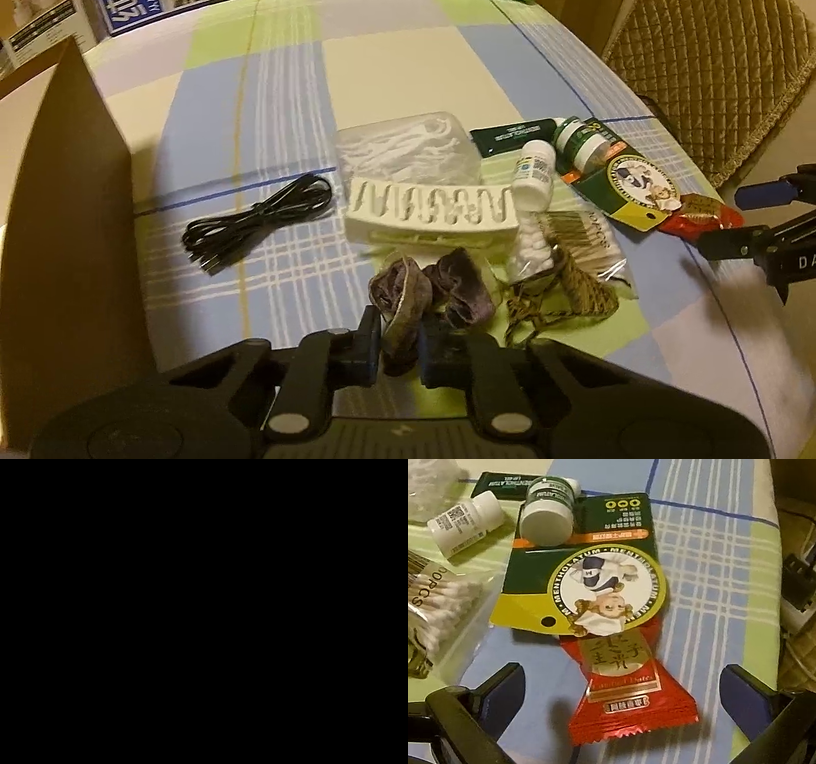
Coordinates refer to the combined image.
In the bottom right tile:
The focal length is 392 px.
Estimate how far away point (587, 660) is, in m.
0.172
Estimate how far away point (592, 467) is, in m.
0.285
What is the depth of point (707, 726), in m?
0.182
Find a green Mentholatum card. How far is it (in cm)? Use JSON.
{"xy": [591, 571], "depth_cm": 23.0}
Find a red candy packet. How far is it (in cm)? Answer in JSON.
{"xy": [628, 685], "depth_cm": 16.0}
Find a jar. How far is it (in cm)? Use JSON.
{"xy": [547, 513], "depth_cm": 22.3}
